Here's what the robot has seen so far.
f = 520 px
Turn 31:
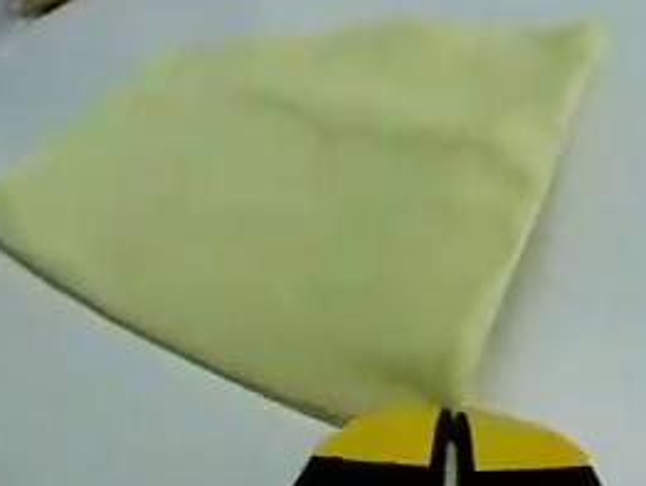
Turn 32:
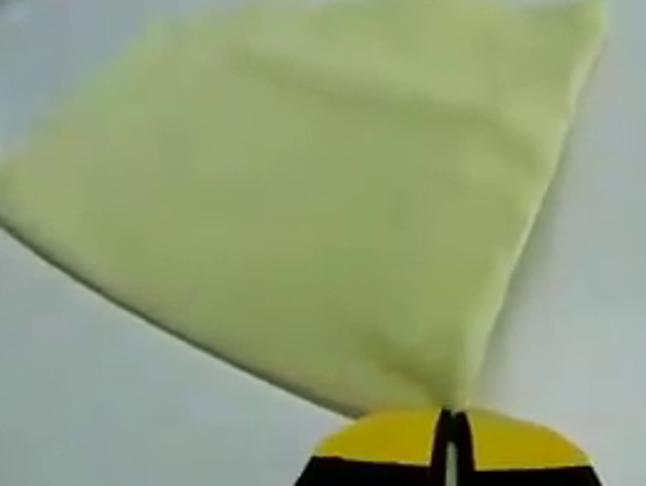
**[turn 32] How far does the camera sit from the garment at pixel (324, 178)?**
19.1 centimeters

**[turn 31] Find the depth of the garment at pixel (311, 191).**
20.0 centimeters

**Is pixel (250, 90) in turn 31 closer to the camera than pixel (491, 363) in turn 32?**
No

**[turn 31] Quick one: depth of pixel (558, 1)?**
26.2 centimeters

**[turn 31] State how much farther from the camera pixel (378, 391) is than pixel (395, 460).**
4.7 centimeters

